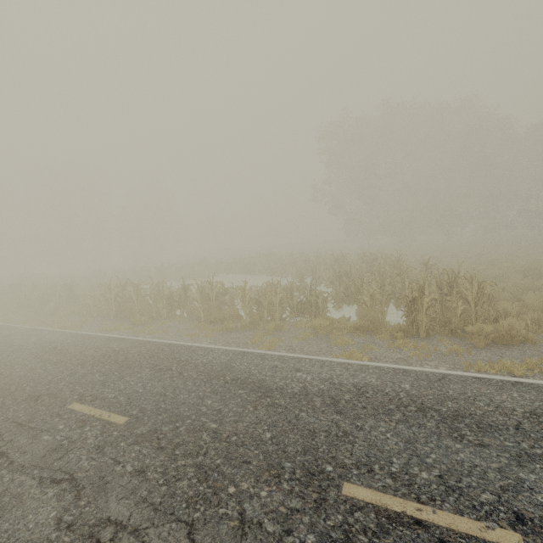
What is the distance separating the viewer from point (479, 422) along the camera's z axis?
14.2 feet

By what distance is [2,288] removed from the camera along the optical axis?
21.1 meters

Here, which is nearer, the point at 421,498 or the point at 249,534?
the point at 249,534

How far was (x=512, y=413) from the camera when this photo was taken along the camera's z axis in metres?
4.49

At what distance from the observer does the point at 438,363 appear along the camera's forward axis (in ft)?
21.9

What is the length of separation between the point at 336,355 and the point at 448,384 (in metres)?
2.62

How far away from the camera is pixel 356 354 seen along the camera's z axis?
7156mm

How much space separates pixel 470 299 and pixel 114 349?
1157 centimetres

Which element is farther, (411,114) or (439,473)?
(411,114)

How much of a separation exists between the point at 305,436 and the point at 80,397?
5267mm

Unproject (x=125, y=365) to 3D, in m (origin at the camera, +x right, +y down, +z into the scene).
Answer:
(-4.18, 2.68, 7.75)

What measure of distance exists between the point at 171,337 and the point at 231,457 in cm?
710

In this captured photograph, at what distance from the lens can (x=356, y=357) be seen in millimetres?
7145

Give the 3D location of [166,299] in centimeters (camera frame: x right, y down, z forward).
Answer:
(-517, 136, 1339)

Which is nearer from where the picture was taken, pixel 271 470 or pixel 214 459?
pixel 271 470

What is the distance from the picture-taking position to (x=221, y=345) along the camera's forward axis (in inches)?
356

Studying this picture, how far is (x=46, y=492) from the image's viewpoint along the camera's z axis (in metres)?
3.83

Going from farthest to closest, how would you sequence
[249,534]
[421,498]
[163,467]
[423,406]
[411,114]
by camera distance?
[411,114] > [423,406] > [163,467] > [421,498] > [249,534]

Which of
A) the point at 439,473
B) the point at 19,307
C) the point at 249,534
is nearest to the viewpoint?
the point at 249,534
